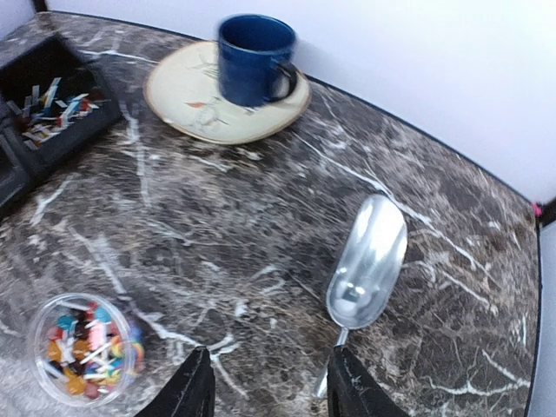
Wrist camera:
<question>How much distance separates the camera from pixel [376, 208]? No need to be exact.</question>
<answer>0.24 meters</answer>
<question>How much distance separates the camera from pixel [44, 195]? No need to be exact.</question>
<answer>0.26 meters</answer>
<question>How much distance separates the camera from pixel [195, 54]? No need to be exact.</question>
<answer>0.37 meters</answer>
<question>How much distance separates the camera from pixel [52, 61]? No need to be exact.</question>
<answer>0.30 meters</answer>
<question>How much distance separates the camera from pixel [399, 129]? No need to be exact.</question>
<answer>0.39 meters</answer>
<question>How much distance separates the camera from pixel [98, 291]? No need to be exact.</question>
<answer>0.23 meters</answer>
